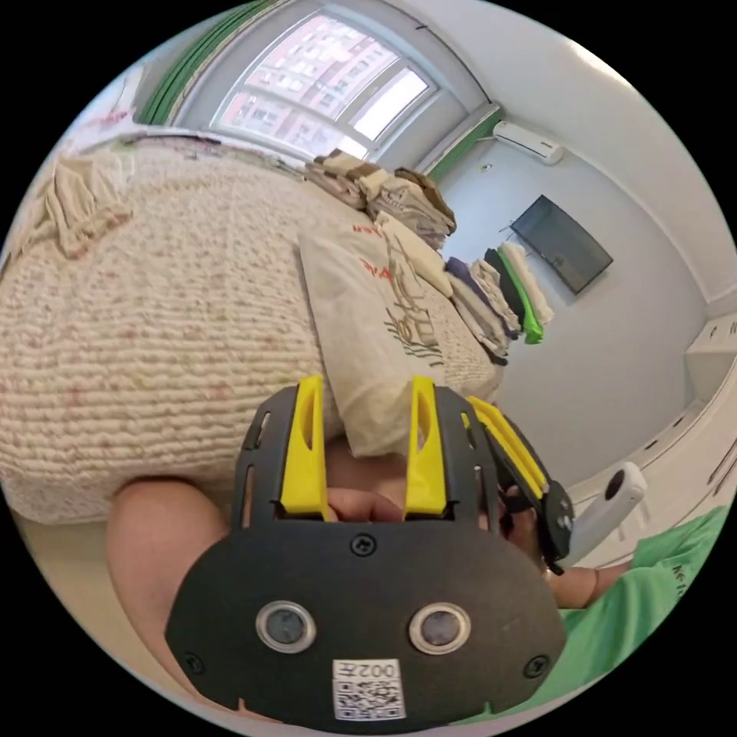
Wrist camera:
Could you check which is nearer to the camera, point (262,233) or point (459,309)?
=> point (262,233)
please estimate depth for point (306,358)
=> 203 millimetres
Of point (432,491) and point (274,384), which is a longer way from the camera?
=> point (274,384)
What distance is there between point (459,309) and point (262,233)?
=> 708 millimetres
Point (207,289) — depth?
=> 164 millimetres
What's the depth of point (514,320) in this frame?
=> 657 millimetres
how far apart point (514,320) and point (274,384)
=> 785 millimetres
